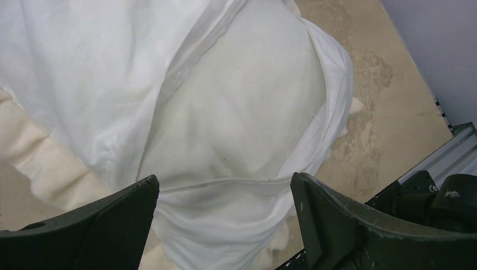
How far left or right should I steer the arm to line up with the pillow seen at (x=242, y=107) (meters)? Digits only. Count left as positive.
-0.008
Could you work out how far sideways the hand needs to shift to line up with the pillowcase seen at (x=79, y=62) (meters)? Digits only. Count left as positive.
0.113
What's the z-distance of the pillowcase seen at (x=79, y=62) from the camera (meters)? Digits only.
0.177
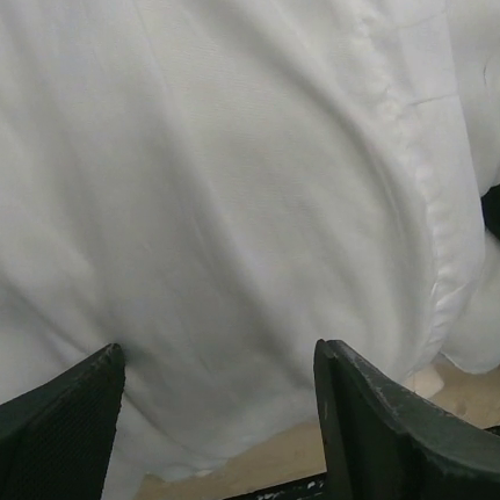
How far left or right should I steer the arm to line up with the pillowcase seen at (x=138, y=179) (meters)? Digits only. Count left as positive.
0.024
What's the z-distance of the pillowcase seen at (x=138, y=179) from the camera (meters)? Digits only.
0.137
